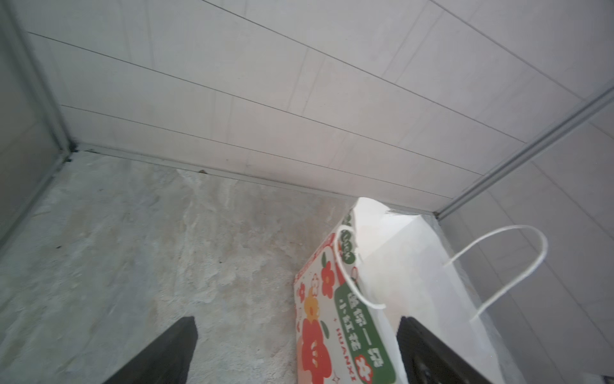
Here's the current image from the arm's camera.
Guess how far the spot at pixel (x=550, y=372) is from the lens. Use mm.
Estimated at 564 mm.

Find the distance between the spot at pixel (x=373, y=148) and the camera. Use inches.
Approximately 24.4 in.

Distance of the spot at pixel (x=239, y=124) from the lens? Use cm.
It's about 52.8 cm away.

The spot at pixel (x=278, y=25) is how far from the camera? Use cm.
39.4 cm or so.

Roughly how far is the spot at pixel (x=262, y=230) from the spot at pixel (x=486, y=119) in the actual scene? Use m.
About 0.663 m, straight-line.

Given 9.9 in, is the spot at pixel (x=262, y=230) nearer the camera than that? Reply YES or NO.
NO

